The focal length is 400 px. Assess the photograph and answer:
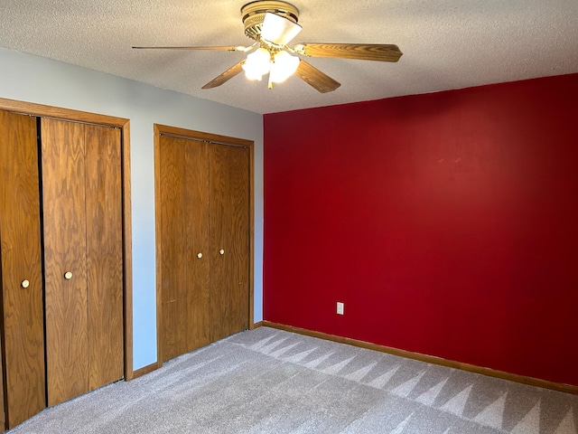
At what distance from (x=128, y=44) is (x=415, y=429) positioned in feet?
9.35

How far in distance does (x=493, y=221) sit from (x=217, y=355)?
8.49 ft

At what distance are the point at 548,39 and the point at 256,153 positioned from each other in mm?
2745

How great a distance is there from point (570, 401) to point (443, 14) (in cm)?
271

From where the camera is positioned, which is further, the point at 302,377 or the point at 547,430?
the point at 302,377

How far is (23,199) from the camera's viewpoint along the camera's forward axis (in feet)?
8.15

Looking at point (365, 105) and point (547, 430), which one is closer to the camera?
point (547, 430)

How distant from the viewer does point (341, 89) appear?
3311mm

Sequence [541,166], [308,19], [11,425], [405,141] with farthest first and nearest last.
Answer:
[405,141] > [541,166] > [11,425] > [308,19]

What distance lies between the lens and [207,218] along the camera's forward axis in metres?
3.77

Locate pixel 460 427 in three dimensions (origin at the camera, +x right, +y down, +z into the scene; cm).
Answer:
(106, 130, 248)

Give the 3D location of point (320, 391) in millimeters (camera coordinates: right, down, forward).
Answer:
(227, 1272, 2932)

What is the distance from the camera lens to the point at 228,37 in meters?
2.18

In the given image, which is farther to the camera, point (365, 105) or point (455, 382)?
point (365, 105)

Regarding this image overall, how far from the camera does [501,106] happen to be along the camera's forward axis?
311 centimetres

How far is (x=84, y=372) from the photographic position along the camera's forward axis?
2.85m

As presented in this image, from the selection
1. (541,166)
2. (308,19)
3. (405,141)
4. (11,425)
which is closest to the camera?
(308,19)

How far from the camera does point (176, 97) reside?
11.1ft

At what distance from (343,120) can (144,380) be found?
282 centimetres

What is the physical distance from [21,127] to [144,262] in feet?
4.17

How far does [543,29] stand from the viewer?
2.06 m

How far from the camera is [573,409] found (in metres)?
2.71

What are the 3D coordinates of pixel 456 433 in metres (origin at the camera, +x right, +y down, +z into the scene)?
(1.01, 1.30, 2.42)
